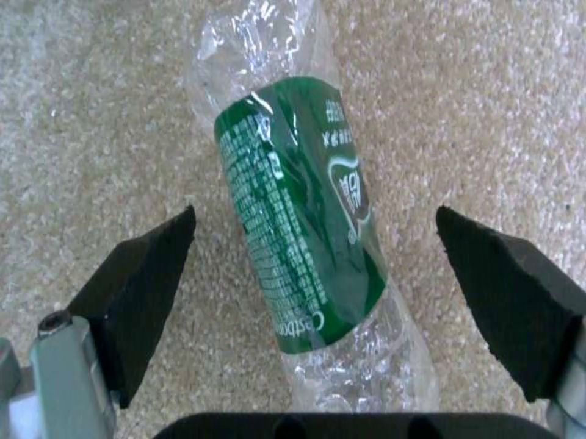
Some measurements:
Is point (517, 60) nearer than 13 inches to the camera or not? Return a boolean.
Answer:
True
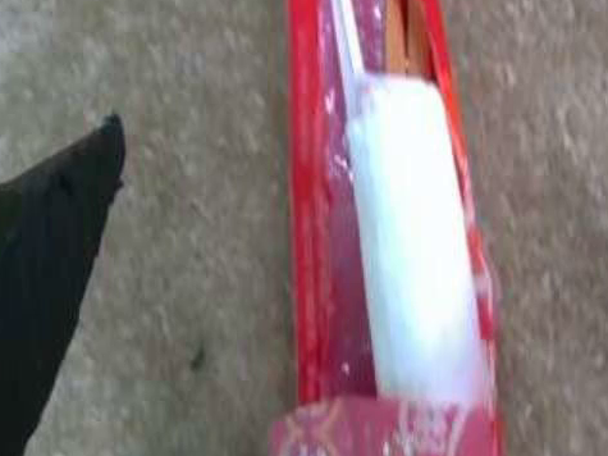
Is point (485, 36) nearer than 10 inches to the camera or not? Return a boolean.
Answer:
True
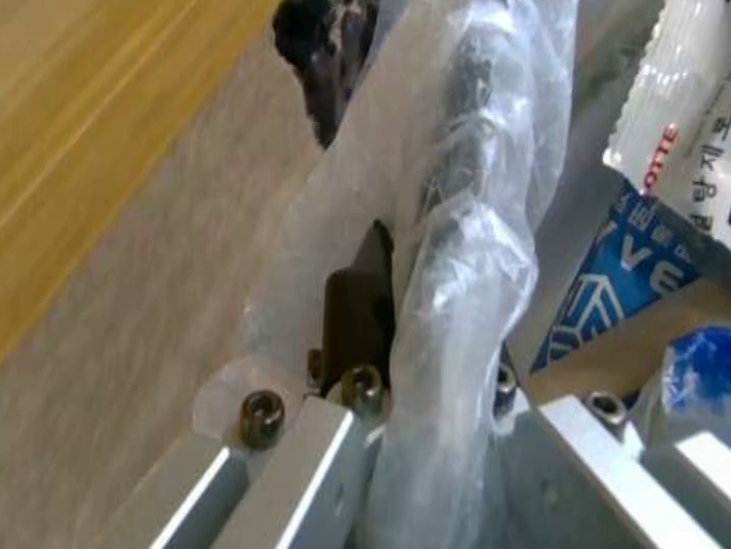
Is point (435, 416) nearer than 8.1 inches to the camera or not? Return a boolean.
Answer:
True
